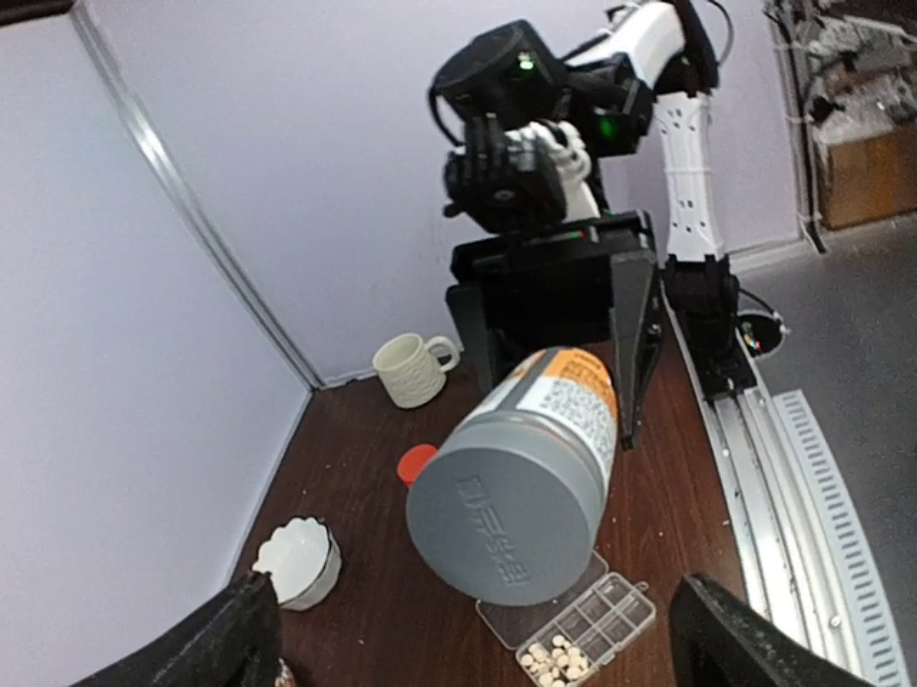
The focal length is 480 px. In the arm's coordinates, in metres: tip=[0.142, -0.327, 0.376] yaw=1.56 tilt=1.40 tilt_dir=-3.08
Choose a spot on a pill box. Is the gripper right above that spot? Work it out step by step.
Pill box: at (603, 611)
Going straight down, the gripper lands: below the image
Offset right in the image ≈ -0.023 m
Offset up in the image ≈ 0.148 m
Image right, in the arm's axes = (cos(yaw), sin(yaw)) = (cos(1.56), sin(1.56)) = (0.011, 1.000)
Image up, in the arm's axes = (-sin(yaw), cos(yaw)) = (-1.000, 0.011)
Move = offset right × image right + offset up × image up = -0.023 × (0.011, 1.000) + 0.148 × (-1.000, 0.011) = (-0.148, -0.021) m
Goal = tip + move = (0.142, -0.327) + (-0.148, -0.021) = (-0.006, -0.348) m
Length of the move = √((-0.148)² + (-0.021)²) = 0.149 m
Lined up (within 0.02 m)? 0.149 ≥ 0.02, so no
